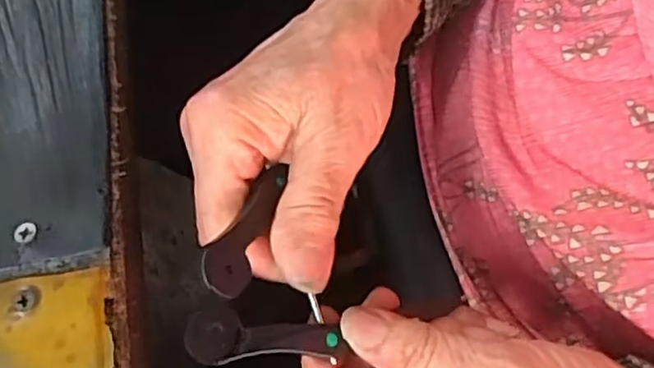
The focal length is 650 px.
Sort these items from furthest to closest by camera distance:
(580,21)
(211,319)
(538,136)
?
(538,136) > (580,21) > (211,319)

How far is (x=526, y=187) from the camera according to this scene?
0.922 feet

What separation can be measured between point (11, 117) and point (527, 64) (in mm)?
198

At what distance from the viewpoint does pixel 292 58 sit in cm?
22.6

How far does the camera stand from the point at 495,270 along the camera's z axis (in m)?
0.314

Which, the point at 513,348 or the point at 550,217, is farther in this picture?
the point at 550,217

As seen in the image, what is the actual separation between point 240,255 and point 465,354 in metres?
0.080

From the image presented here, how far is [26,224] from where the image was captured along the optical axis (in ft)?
0.715

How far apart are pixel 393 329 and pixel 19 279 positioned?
12.9 centimetres

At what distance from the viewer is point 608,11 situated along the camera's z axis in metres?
0.219

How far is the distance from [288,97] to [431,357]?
0.325 feet

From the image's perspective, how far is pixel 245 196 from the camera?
0.222m

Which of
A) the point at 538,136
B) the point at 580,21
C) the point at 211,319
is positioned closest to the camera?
the point at 211,319

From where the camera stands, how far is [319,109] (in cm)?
22.2

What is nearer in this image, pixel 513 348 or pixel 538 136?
pixel 513 348

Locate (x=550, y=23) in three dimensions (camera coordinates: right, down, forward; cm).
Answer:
(8.8, -6.3, 25.6)

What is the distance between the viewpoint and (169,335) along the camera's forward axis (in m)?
0.855

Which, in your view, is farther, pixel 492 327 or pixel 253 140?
pixel 492 327

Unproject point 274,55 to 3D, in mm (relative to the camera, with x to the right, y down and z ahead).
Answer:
(-18, -45, 227)

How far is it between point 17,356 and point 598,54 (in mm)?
222

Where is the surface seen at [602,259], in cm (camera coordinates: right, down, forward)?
(10.5, 2.9, 24.7)

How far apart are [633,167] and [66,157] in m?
0.195

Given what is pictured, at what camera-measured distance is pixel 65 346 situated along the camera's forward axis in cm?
21.4
